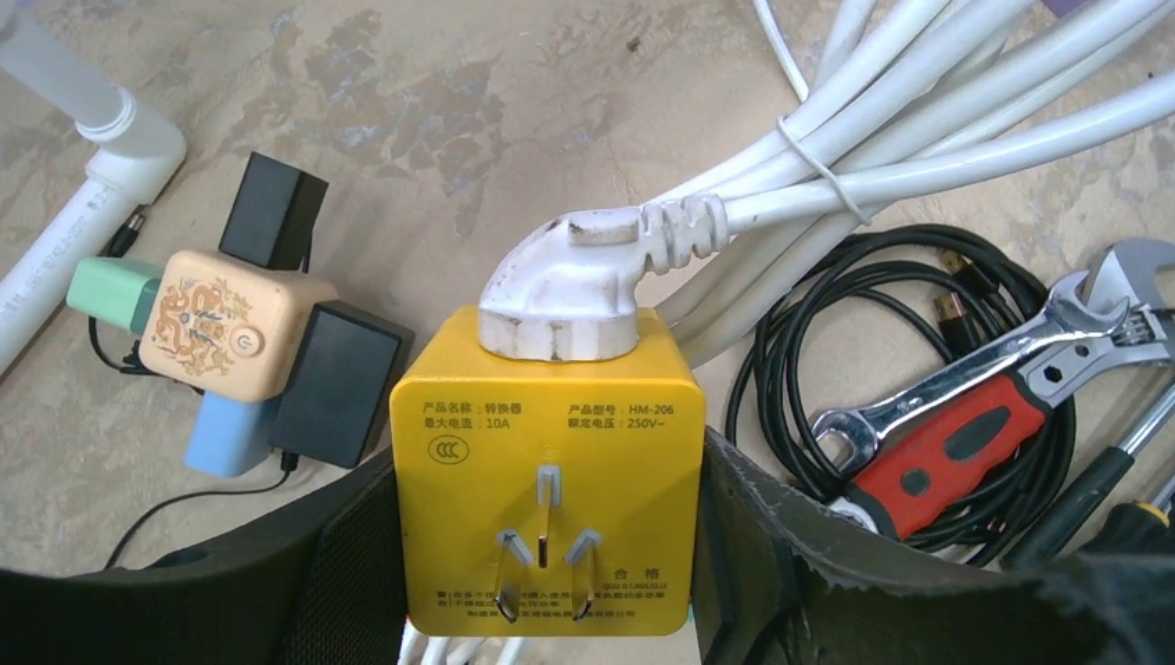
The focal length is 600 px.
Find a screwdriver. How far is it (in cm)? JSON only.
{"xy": [1136, 532], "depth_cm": 27.4}
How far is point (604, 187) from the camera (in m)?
0.344
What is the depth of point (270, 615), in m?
0.075
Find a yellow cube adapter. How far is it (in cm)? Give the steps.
Location: (549, 449)
Edge pixels: (396, 471), (699, 471)
Size in pixels = 699 - 396 = 303 px
True size: about 5.7 cm
Depth = focal length * true size / size in pixels = 600 * 5.7 / 303 = 11.3 cm
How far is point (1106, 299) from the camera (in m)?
0.302
